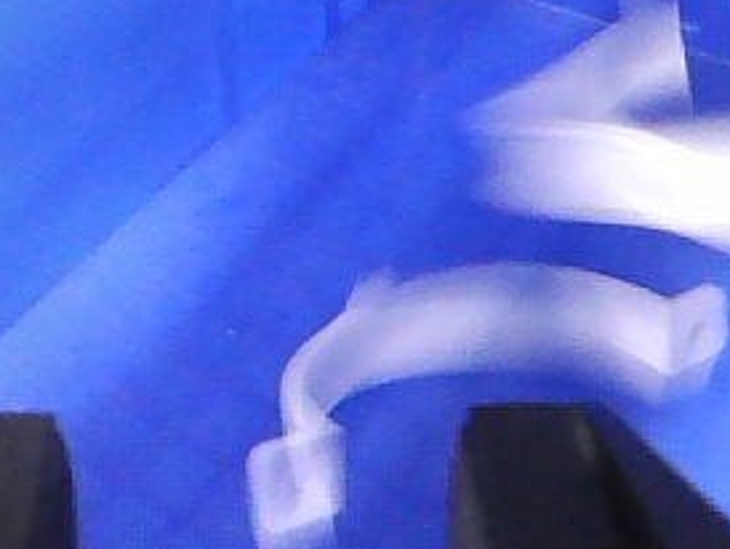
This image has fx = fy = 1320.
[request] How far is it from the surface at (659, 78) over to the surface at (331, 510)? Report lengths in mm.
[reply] approx 208 mm
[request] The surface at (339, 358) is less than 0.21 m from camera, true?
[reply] No
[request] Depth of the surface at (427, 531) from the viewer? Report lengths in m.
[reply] I'd say 0.368 m.
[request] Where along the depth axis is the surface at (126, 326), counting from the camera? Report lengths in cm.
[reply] The depth is 41.3 cm.
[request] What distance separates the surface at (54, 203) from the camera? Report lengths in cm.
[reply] It's 40.2 cm away.
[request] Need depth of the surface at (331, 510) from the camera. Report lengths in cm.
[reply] The camera is 37.3 cm from the surface at (331, 510).
